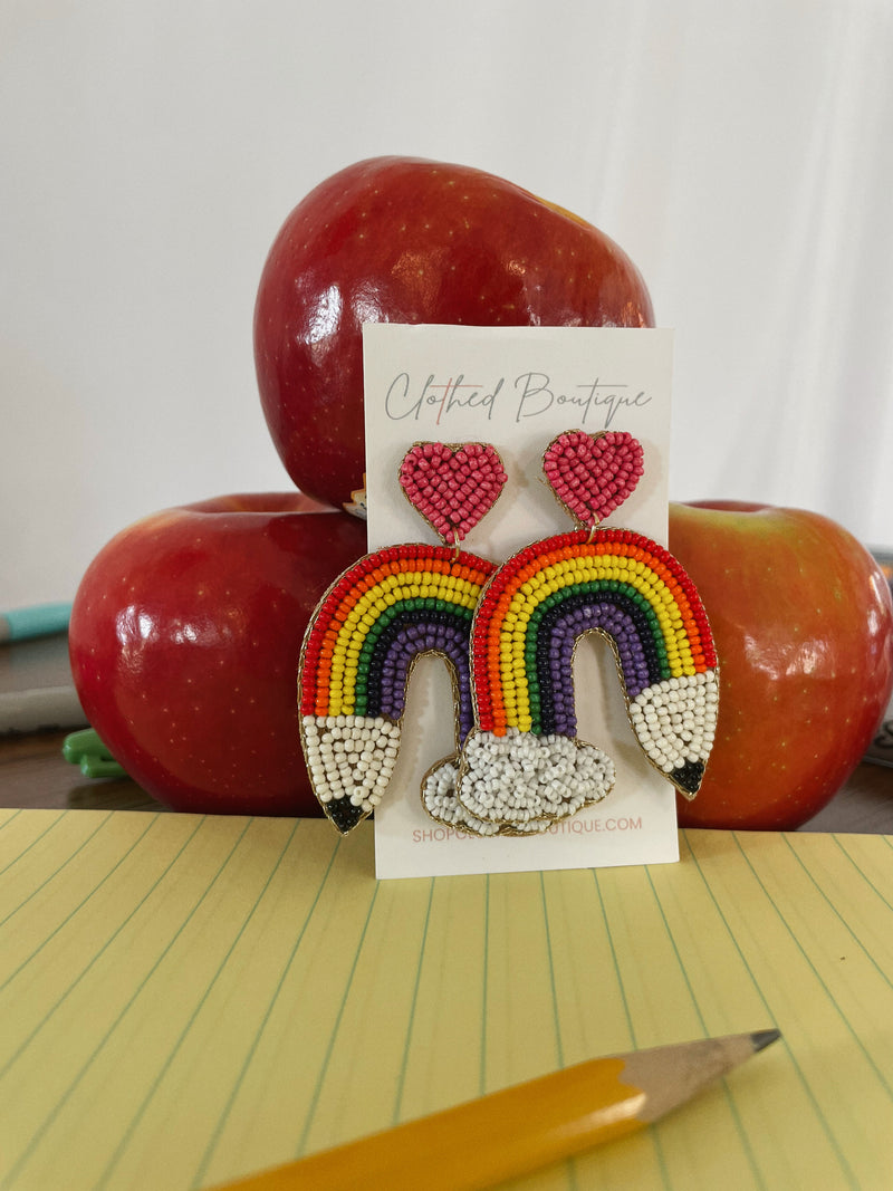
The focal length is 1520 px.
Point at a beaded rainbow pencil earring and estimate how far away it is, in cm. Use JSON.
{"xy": [548, 634], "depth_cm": 25.0}
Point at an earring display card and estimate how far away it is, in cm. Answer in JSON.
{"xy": [525, 510], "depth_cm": 25.7}
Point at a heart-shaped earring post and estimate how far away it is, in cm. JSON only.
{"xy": [451, 484], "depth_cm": 24.8}
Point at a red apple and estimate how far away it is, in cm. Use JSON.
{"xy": [411, 279], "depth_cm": 26.3}
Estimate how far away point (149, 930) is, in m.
0.237
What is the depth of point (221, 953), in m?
0.230
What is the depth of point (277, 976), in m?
0.224
